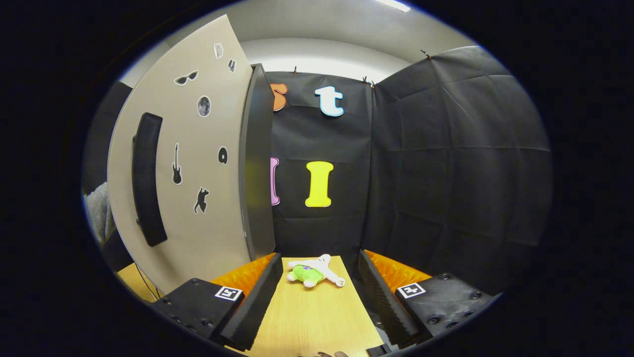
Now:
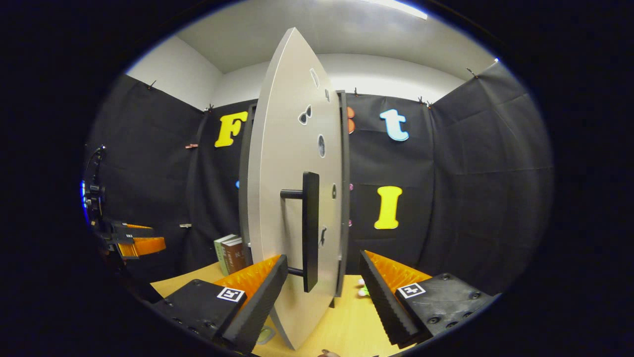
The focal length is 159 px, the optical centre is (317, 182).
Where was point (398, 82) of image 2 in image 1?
[345, 62]
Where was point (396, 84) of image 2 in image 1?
[342, 63]
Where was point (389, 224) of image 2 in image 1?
[321, 202]
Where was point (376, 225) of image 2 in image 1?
[307, 202]
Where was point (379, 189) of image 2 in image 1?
[308, 164]
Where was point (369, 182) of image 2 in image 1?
[297, 157]
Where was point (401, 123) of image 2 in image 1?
[337, 99]
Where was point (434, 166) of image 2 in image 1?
[371, 143]
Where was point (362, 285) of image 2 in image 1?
[292, 269]
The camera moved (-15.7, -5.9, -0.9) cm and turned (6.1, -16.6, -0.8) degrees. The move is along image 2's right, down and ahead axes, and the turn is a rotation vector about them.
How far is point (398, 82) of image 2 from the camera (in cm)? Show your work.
Same point in image 1: (345, 62)
Lens distortion: too large to triangulate
Depth ~ 93.1 cm
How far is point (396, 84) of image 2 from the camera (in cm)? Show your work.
Same point in image 1: (342, 63)
Lens distortion: too large to triangulate
Depth ~ 93.2 cm
